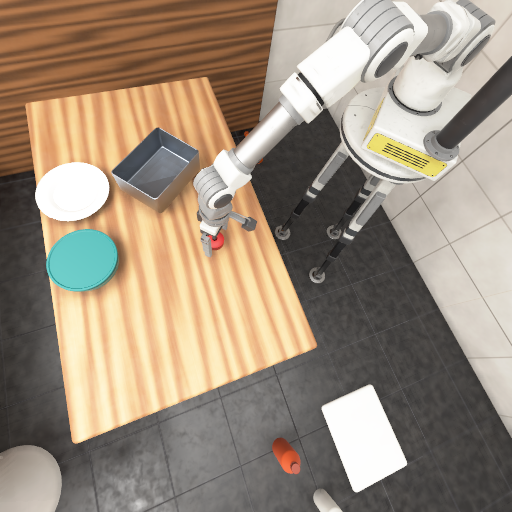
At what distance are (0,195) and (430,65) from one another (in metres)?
2.091

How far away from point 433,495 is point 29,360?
201.8 cm

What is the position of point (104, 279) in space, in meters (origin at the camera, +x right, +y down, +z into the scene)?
(-0.372, 0.058, 0.698)

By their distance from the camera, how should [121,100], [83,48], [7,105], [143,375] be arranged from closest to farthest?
1. [143,375]
2. [121,100]
3. [83,48]
4. [7,105]

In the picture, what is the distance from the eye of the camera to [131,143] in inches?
35.14

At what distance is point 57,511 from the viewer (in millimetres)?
1171

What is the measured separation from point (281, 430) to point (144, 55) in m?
1.882

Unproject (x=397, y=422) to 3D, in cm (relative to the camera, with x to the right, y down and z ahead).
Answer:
(71.7, 84.4, 144.2)

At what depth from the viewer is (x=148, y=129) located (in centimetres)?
91.9

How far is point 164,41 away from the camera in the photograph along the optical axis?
1296mm

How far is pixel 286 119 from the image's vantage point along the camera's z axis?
0.451 m

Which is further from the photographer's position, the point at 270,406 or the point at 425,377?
the point at 425,377

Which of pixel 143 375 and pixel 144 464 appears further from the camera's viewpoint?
pixel 144 464

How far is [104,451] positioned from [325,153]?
2.101 meters

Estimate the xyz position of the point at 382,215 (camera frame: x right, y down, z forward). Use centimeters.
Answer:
(83.3, -26.7, 187.5)

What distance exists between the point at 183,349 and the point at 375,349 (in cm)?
122.9

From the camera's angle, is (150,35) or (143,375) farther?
(150,35)

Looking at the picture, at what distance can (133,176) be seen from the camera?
33.39 inches

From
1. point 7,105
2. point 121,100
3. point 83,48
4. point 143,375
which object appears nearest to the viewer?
point 143,375

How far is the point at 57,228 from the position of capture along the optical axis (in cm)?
76.9

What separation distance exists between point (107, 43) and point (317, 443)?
204.7cm

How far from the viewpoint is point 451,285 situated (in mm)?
1560

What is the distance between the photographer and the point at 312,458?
1.343 metres
